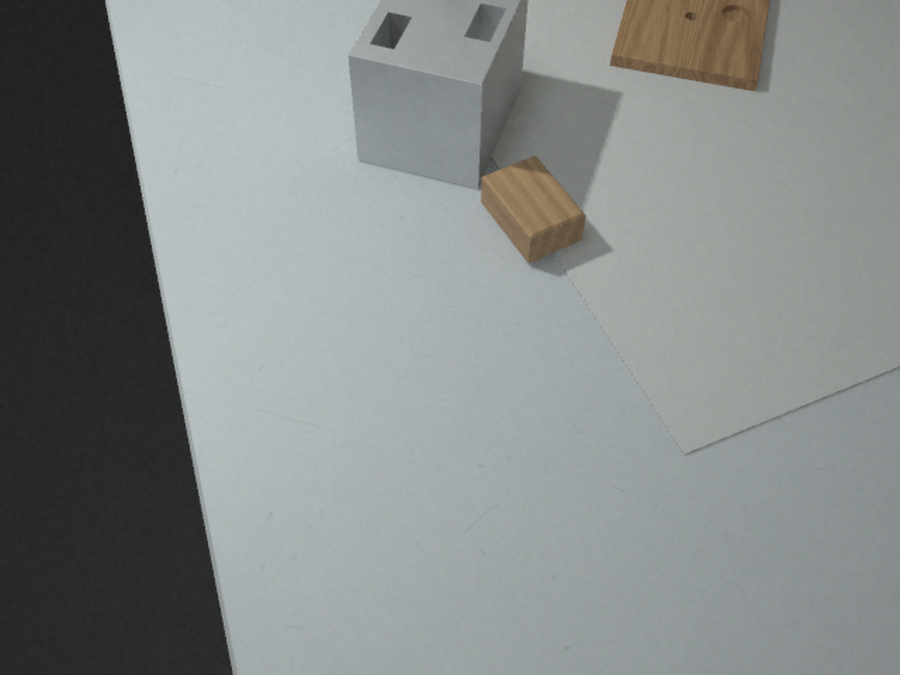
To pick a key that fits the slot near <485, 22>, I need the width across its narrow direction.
About 14 mm
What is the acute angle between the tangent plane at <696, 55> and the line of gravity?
About 90 deg
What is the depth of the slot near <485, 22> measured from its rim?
About 13 mm
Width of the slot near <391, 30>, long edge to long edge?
About 14 mm
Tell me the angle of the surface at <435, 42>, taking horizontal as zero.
About 0 deg
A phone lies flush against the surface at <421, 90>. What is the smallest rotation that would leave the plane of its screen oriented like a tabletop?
About 90 deg
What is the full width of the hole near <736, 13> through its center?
About 18 mm
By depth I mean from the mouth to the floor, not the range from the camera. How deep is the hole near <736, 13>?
About 4 mm
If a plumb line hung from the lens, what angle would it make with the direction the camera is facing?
About 36 deg
